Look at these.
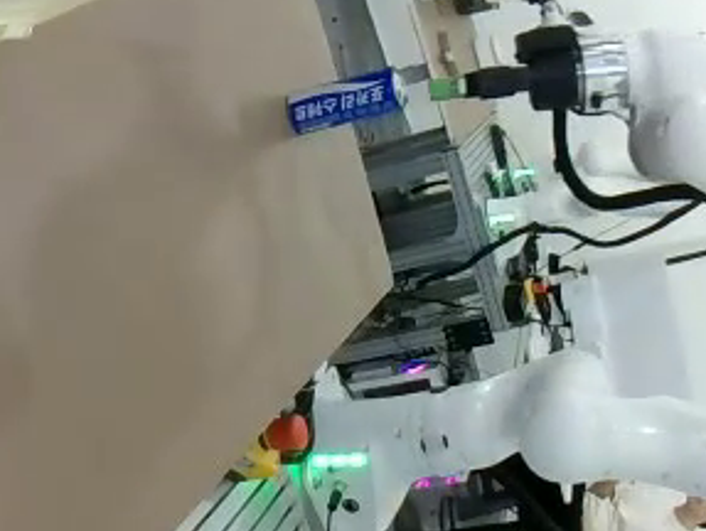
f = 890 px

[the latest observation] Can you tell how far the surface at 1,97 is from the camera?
551 millimetres.
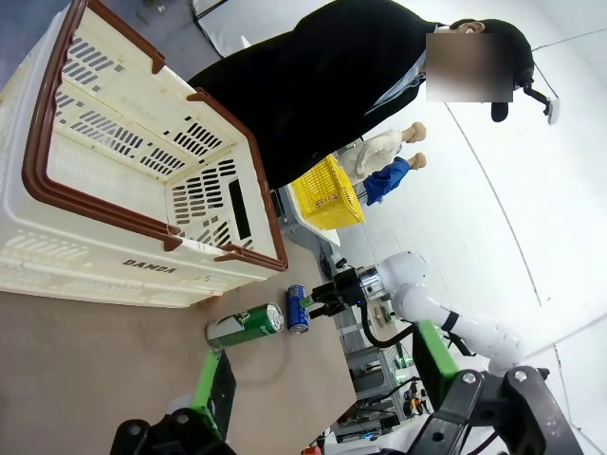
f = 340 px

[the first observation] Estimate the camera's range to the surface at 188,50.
815 millimetres.
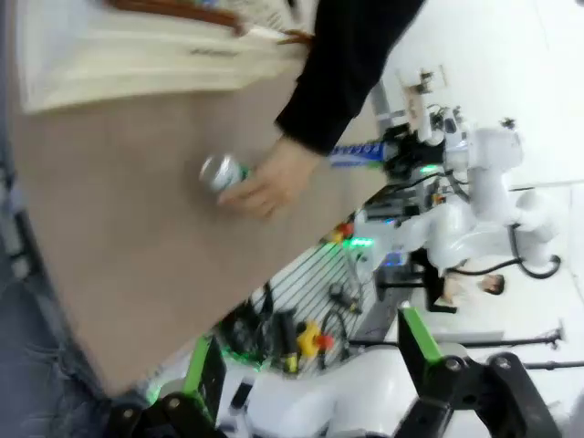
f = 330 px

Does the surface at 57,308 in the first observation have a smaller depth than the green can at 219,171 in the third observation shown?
No.
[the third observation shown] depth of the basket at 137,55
249 millimetres.
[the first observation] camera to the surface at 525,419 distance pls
1047 millimetres.
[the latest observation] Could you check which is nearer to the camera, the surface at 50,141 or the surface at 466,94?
The surface at 50,141.
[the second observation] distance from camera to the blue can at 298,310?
901 millimetres.
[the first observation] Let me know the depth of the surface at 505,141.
3378 millimetres.
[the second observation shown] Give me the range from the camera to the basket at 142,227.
251 millimetres.
